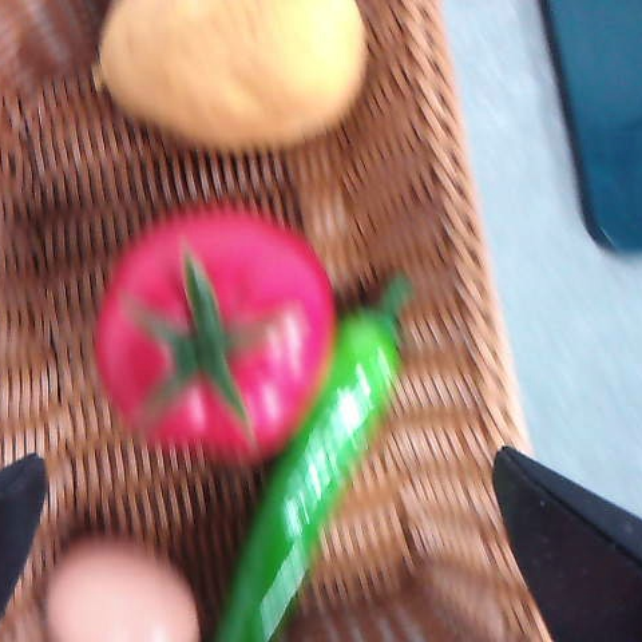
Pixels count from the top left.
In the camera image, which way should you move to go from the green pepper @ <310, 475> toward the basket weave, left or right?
left

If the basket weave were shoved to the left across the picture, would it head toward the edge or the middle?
the edge

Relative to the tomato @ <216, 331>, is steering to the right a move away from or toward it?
away from

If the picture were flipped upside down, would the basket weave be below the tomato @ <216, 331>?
yes

